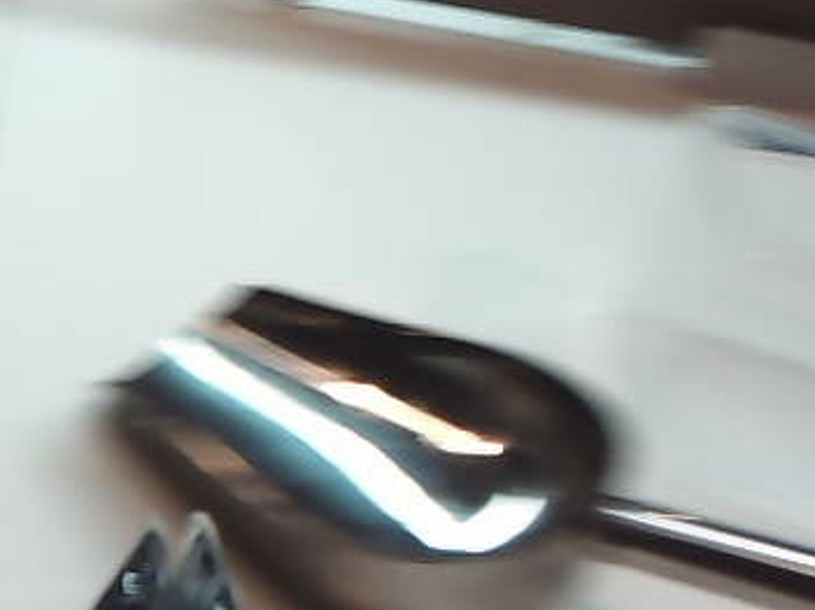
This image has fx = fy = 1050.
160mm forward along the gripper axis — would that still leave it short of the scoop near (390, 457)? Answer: No.
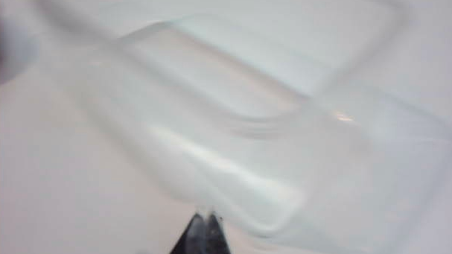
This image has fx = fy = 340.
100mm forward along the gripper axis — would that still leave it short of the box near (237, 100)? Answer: Yes.
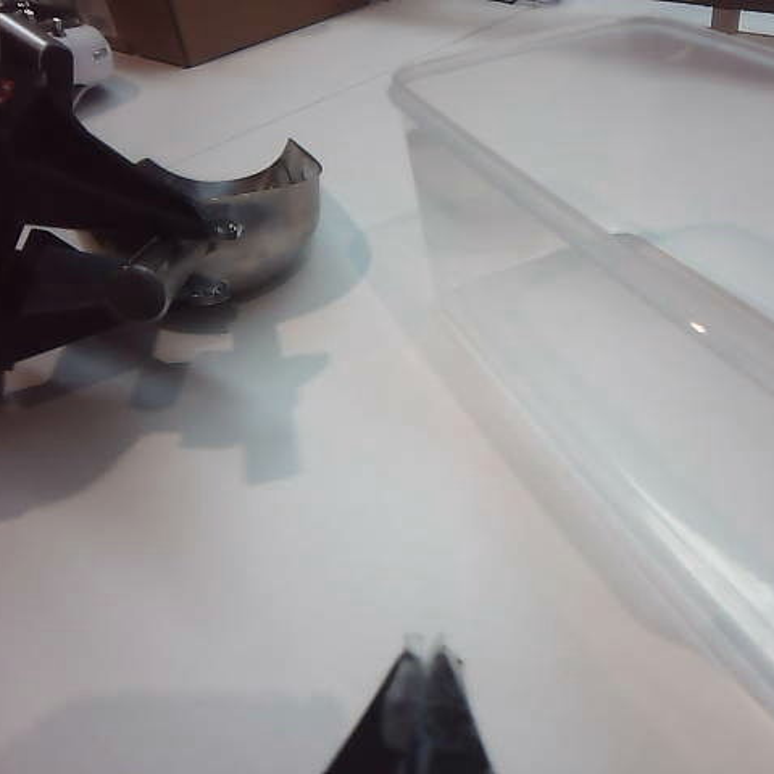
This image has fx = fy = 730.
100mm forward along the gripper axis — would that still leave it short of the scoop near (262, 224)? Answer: Yes.
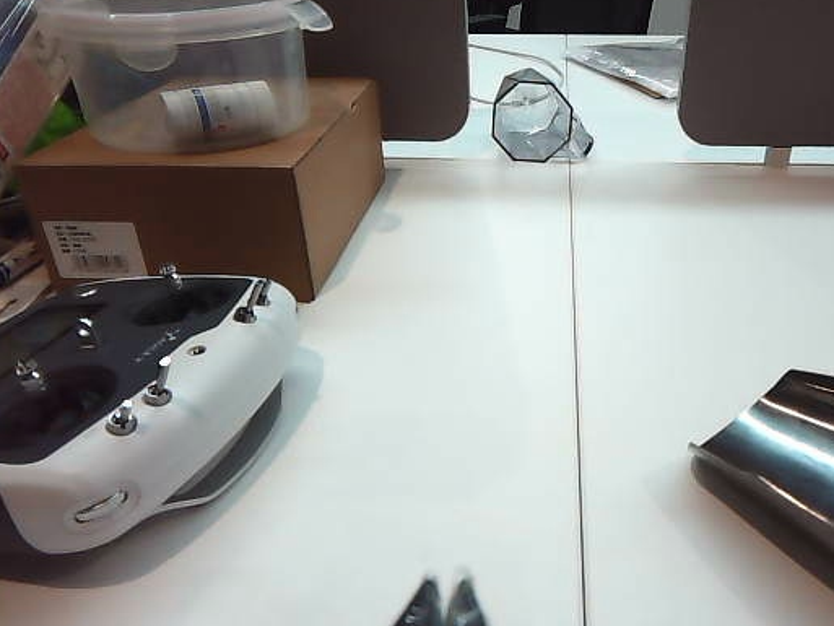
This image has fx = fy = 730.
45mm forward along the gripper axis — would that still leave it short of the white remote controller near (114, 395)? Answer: Yes.
